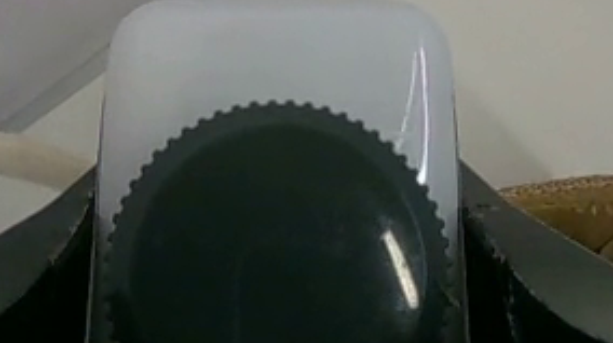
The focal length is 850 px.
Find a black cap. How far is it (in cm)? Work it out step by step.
Location: (277, 277)
Endpoints: (107, 260), (446, 298)
Size in the image = sqrt((446 - 107)^2 + (298 - 260)^2) = 341 px
Physical size: about 3.5 cm
Distance from the camera = focal length * physical size / size in the image = 850 * 3.5 / 341 = 8.7 cm
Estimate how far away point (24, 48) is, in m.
0.402
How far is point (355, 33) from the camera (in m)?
0.112
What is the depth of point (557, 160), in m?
0.375
